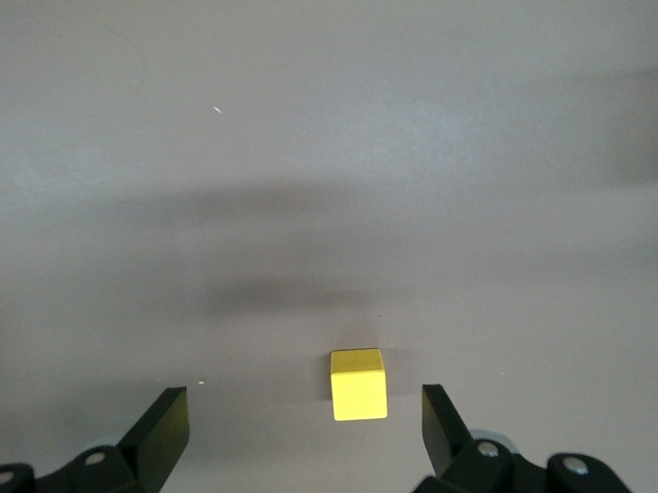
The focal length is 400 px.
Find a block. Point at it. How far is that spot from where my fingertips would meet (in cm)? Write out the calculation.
Where the fingertips would meet: pixel (305, 392), depth ≈ 16.4 cm
Block: pixel (360, 384), depth ≈ 36.6 cm
Forward = object depth − fingertip depth = 36.6 − 16.4 = 20.2 cm
Right of the fingertips ≈ 3.7 cm
Down from the fingertips ≈ 6.6 cm
Straight-line distance = √(forward² + right² + down²) = √(20.2² + 3.7² + 6.6²) = 21.6 cm
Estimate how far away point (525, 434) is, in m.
0.43
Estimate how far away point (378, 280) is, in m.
0.40
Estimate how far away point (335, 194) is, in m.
0.38
